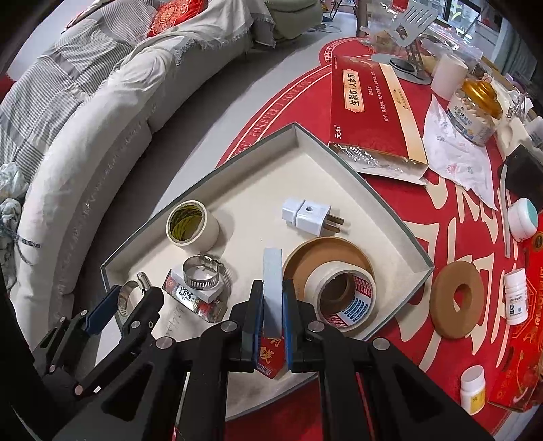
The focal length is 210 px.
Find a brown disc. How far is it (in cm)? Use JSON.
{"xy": [326, 254], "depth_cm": 18.3}
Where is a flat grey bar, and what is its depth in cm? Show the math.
Pixel: (272, 285)
Edges: (272, 247), (272, 338)
Size in pixels = 338 − 247 = 91 px
Real size ≈ 4.8 cm
Depth = focal length × real size ÷ size in pixels = 210 × 4.8 ÷ 91 = 11.1 cm
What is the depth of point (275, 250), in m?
0.11
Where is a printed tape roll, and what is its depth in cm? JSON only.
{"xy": [341, 300], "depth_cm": 16.5}
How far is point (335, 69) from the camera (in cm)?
26.7
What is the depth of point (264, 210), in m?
0.21
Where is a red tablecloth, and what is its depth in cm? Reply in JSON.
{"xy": [438, 210], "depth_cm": 19.1}
